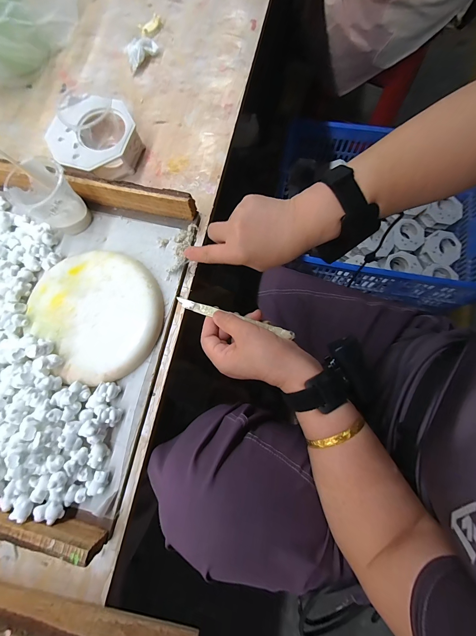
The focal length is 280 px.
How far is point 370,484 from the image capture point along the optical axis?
0.797ft

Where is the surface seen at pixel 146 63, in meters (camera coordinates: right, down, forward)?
(-0.146, -0.404, 0.450)

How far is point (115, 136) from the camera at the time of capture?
404 millimetres

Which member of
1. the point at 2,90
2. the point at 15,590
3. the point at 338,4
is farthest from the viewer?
the point at 338,4

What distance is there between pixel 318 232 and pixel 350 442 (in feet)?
0.665

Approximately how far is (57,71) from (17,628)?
71.6 centimetres

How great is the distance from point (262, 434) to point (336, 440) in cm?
7.3

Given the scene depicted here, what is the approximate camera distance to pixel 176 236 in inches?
14.43

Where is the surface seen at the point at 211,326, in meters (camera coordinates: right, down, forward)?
(-0.032, 0.010, 0.336)

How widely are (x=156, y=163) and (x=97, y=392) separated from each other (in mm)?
322

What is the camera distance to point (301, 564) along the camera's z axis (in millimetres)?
239

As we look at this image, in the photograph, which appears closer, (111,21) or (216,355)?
(216,355)

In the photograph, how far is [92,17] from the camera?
479 millimetres

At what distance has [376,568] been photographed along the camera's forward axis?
227 millimetres

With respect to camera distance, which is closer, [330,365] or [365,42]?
[330,365]

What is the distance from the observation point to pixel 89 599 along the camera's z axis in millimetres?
291

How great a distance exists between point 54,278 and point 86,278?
4.2cm

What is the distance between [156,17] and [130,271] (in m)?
0.452

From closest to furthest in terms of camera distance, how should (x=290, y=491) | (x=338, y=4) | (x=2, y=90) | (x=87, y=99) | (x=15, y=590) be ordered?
1. (x=290, y=491)
2. (x=15, y=590)
3. (x=87, y=99)
4. (x=2, y=90)
5. (x=338, y=4)

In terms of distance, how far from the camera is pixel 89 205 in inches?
15.20

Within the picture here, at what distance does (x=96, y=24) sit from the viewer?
1.560 feet

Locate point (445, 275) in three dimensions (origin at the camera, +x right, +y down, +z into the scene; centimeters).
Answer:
(71.0, -14.6, 96.4)

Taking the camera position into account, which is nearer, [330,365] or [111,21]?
[330,365]
